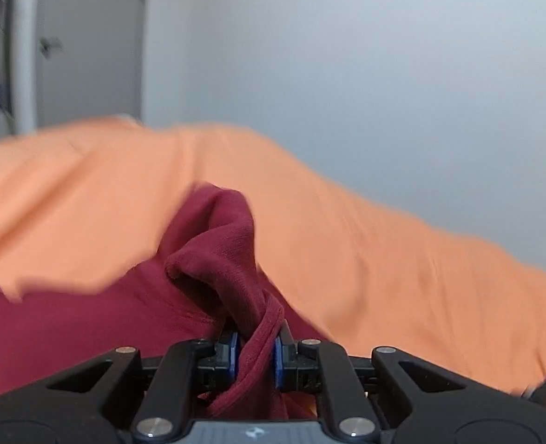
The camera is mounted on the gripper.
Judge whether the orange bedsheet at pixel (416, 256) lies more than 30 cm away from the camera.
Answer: Yes
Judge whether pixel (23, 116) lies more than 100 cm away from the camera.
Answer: Yes
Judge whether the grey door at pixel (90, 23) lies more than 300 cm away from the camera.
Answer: No
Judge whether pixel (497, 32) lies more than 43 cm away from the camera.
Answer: Yes
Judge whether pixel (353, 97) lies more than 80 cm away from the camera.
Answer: Yes
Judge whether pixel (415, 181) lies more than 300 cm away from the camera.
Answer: No
